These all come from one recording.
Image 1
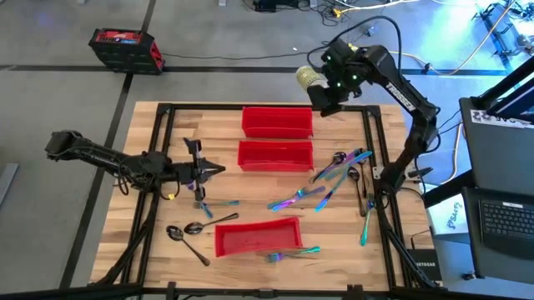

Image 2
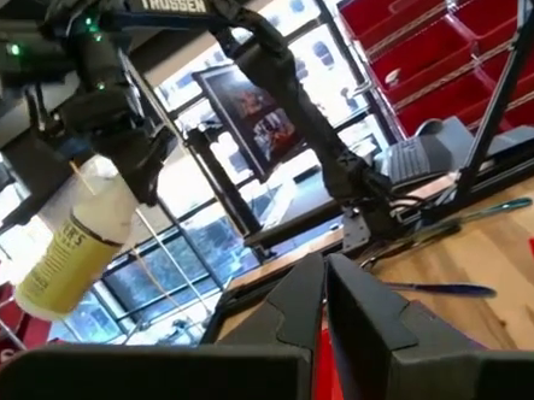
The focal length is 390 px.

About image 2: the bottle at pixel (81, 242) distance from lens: 0.4 metres
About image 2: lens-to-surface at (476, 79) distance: 2.3 metres
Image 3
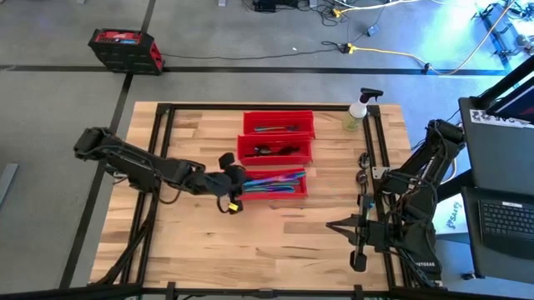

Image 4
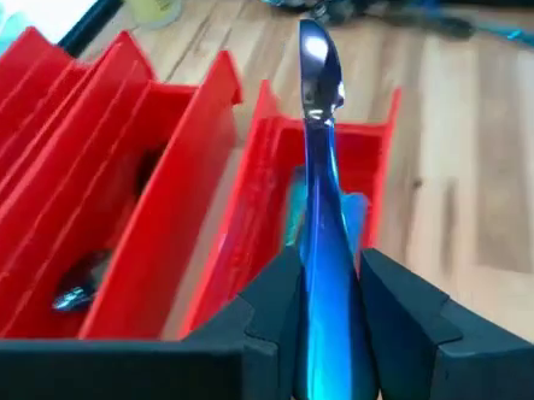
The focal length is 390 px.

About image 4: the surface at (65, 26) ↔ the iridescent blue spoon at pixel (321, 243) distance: 0.6 metres
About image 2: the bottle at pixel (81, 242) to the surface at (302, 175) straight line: 1.3 metres
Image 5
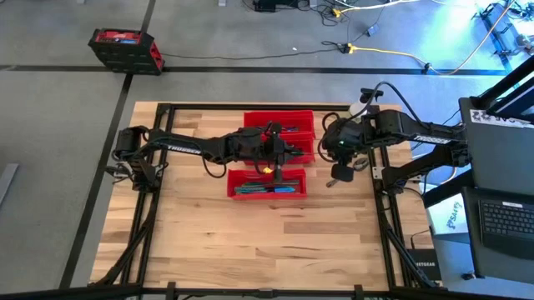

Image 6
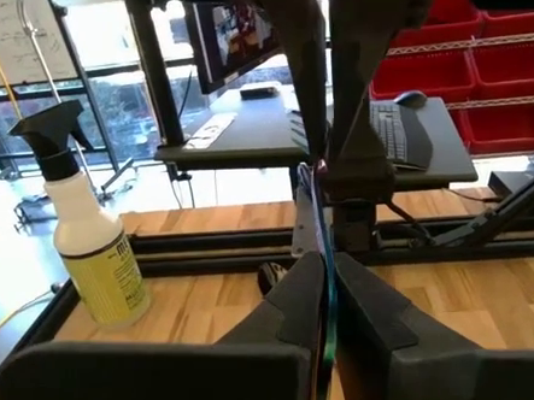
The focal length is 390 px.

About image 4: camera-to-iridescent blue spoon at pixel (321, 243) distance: 0.1 metres
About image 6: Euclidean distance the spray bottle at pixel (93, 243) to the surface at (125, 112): 3.0 metres
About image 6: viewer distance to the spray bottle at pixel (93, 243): 0.4 metres
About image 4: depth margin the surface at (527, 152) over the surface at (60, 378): 0.3 metres
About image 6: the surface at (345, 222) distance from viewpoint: 0.5 metres
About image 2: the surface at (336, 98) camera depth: 3.2 metres
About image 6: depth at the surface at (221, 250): 0.6 metres
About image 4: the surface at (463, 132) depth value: 0.4 metres
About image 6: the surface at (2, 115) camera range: 3.2 metres
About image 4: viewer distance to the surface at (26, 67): 0.4 metres
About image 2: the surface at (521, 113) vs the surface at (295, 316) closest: the surface at (295, 316)
